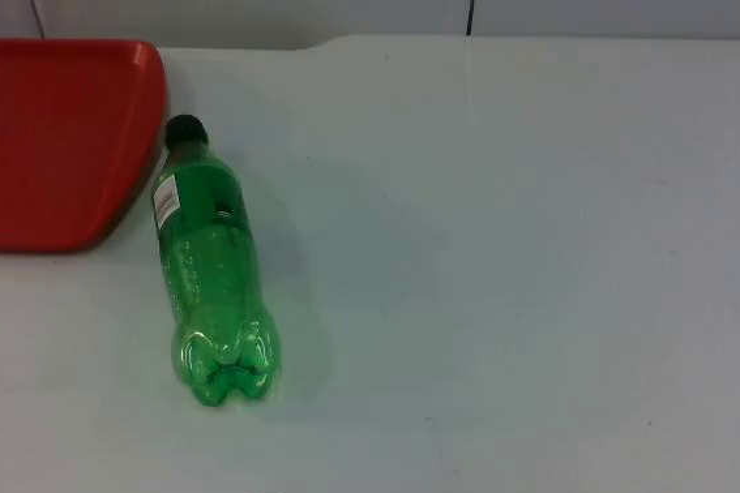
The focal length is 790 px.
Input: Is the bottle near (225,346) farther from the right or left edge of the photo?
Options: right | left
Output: right
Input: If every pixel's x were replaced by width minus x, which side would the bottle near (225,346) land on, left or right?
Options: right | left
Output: right
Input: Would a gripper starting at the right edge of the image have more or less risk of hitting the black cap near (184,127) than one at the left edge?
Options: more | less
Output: less
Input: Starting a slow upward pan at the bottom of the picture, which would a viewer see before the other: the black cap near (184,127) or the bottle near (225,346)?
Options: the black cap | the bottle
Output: the bottle
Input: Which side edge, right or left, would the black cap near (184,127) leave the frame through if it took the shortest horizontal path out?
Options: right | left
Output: left
